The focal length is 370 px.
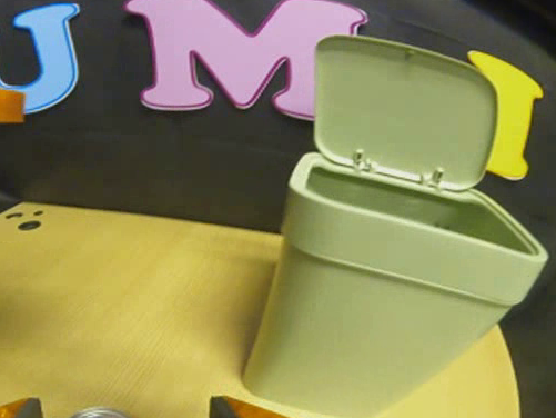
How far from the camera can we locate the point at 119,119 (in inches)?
22.78

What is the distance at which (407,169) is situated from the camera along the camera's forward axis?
383 mm

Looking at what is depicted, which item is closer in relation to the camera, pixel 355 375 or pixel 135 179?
pixel 355 375

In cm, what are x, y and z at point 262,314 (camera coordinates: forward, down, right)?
(50.6, 17.5, -1.8)

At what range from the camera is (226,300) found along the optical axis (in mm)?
521

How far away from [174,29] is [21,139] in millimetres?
445

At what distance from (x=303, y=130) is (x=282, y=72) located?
11.3cm

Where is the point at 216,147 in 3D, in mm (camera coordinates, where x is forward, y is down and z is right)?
(617, -125, -102)

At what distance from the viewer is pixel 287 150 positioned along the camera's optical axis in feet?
1.995

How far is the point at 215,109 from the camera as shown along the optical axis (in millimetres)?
564

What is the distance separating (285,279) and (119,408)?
234 millimetres

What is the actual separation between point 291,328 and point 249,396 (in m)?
0.146

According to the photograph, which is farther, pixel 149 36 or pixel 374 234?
pixel 149 36

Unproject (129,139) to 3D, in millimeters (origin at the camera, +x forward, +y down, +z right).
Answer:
(613, -158, -268)

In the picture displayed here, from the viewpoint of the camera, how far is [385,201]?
410 millimetres

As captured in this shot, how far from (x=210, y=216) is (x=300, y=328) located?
20.12 inches

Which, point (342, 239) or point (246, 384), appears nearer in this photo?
point (342, 239)

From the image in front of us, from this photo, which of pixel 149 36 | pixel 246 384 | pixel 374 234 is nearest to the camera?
pixel 374 234

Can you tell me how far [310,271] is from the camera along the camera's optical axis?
24.2 centimetres

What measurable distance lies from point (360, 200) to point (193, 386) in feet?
1.019

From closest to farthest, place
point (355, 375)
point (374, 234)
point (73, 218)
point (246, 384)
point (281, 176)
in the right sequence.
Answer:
point (374, 234)
point (355, 375)
point (246, 384)
point (281, 176)
point (73, 218)

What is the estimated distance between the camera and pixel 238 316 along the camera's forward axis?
0.486m

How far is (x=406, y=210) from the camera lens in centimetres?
41.1
